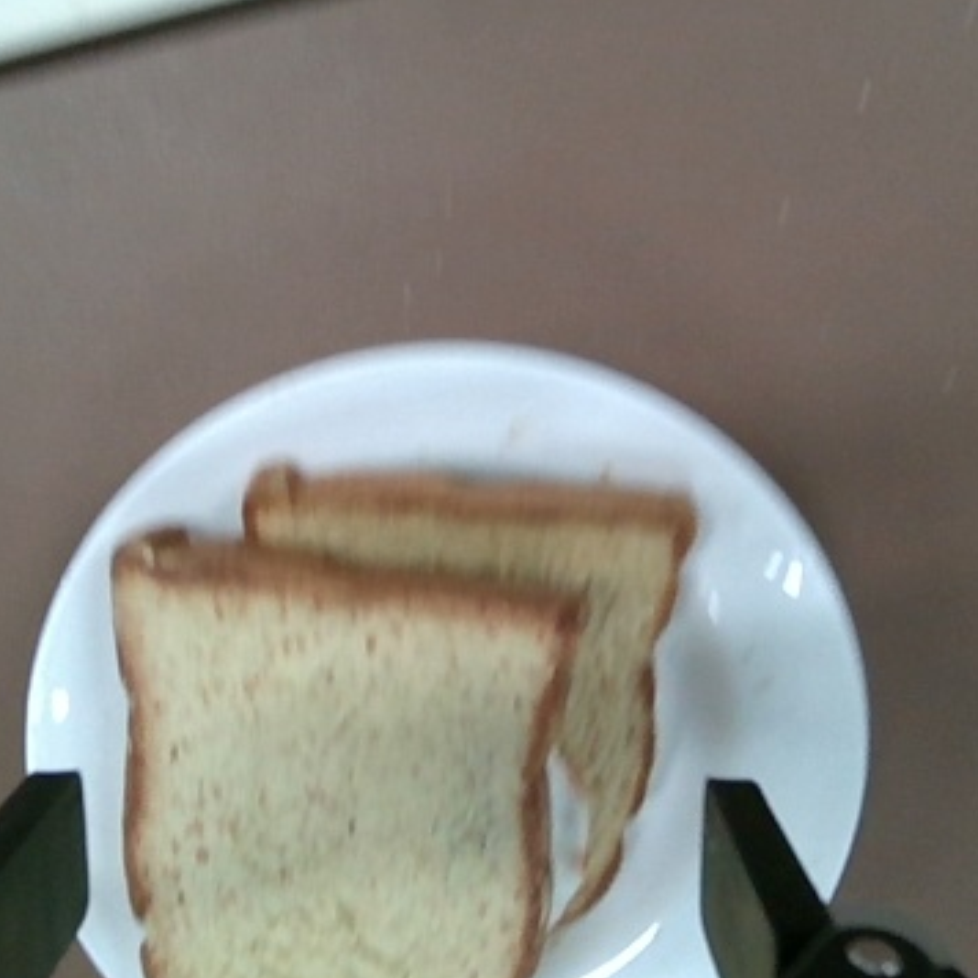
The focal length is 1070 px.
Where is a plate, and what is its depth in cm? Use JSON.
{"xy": [756, 655], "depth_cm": 29.1}
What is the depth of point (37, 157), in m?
0.29
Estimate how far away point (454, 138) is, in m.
0.29
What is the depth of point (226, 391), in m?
0.30
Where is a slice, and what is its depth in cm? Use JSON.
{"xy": [342, 723], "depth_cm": 24.4}
